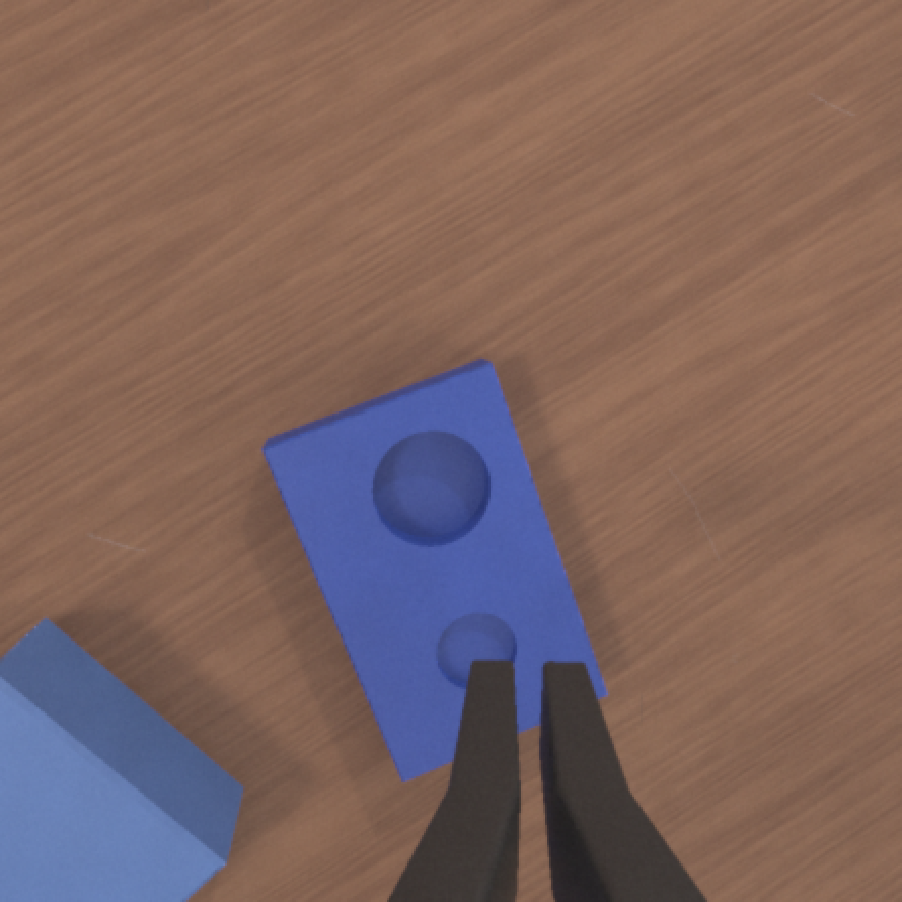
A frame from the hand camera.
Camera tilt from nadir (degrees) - 13°
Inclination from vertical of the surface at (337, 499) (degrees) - 90°
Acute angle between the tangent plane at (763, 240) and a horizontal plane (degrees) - 0°
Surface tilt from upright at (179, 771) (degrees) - 0°
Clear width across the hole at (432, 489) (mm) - 27 mm
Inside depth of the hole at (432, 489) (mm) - 7 mm
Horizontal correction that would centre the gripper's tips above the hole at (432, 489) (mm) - 16 mm
